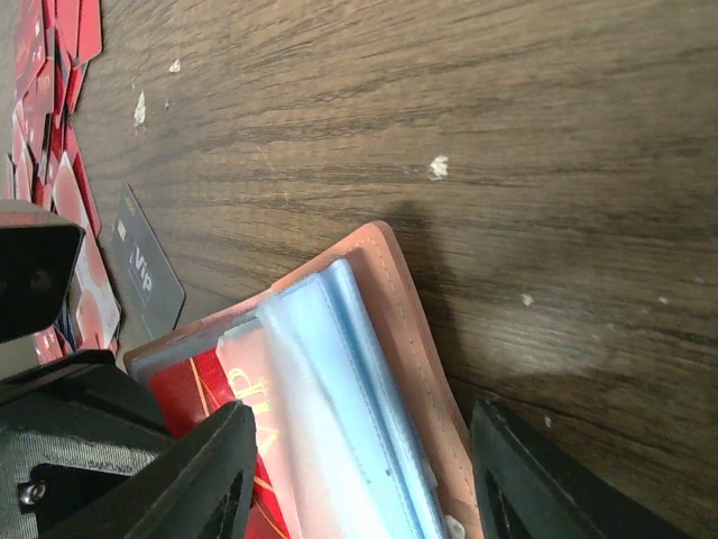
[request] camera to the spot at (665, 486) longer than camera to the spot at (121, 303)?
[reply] No.
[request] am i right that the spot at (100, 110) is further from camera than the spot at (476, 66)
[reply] Yes.
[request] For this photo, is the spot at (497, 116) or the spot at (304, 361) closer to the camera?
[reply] spot at (497, 116)
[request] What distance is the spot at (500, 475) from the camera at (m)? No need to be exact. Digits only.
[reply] 0.08
